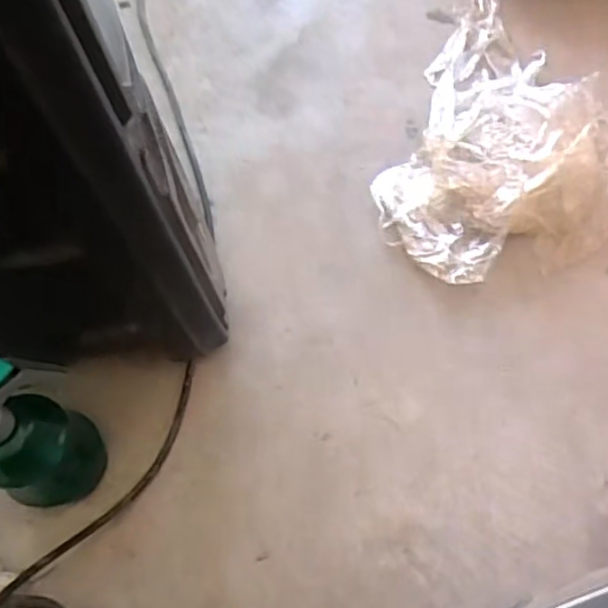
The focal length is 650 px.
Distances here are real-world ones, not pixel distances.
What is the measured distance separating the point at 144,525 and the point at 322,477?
9.48 inches

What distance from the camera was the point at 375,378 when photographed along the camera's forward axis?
93.4 centimetres

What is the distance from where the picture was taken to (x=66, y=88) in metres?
0.525

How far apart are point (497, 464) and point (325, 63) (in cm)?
78.7

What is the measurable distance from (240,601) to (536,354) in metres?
0.529

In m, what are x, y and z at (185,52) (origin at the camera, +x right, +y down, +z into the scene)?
(-0.214, -0.466, 1.271)

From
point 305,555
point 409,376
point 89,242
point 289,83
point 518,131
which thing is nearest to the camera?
point 89,242

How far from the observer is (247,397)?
0.943 meters

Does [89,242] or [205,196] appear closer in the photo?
[89,242]

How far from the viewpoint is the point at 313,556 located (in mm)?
837

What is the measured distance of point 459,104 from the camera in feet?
3.556

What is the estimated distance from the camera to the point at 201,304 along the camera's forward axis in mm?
826

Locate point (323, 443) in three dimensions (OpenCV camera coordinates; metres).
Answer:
(0.029, 0.196, 0.902)

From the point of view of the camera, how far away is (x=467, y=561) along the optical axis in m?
0.808

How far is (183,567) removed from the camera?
2.777 ft

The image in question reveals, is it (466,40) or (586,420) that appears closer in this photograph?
(586,420)

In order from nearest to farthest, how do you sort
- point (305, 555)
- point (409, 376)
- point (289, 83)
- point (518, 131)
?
point (305, 555)
point (409, 376)
point (518, 131)
point (289, 83)

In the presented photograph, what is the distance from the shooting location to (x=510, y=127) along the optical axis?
104.7cm

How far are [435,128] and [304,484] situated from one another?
59.3 centimetres

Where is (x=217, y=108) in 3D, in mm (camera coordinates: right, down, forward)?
(-149, -345, 1201)

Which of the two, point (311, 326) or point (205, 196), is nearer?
point (311, 326)

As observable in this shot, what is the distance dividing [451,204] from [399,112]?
242mm

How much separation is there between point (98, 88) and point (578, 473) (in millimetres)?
727
